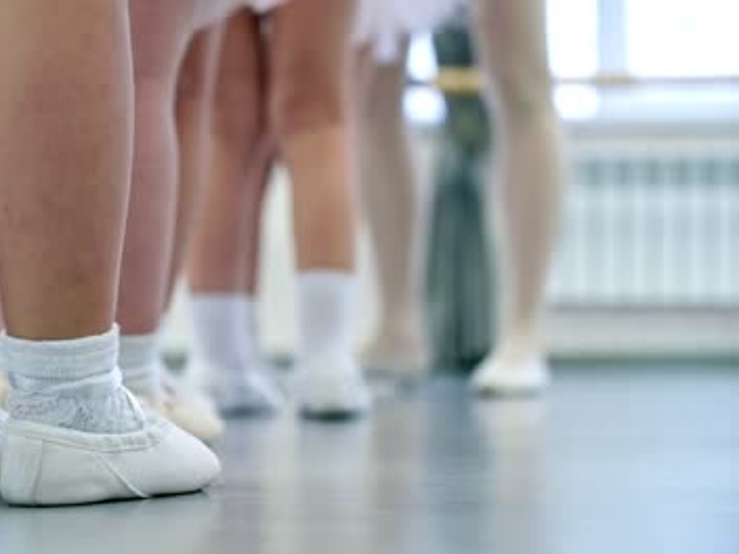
The camera sees the white ballet flat at <101, 464> at a depth of 5.3 ft.
From the lens, pixel <66, 364> is about 5.2 ft away.
The z-distance from the camera to pixel <19, 372> is 5.3 ft.
The estimated distance from the white ballet flat at <101, 464> to pixel <66, 364> is 0.3 ft.
The distance between the camera and pixel <95, 36> comes out to 5.1 ft.
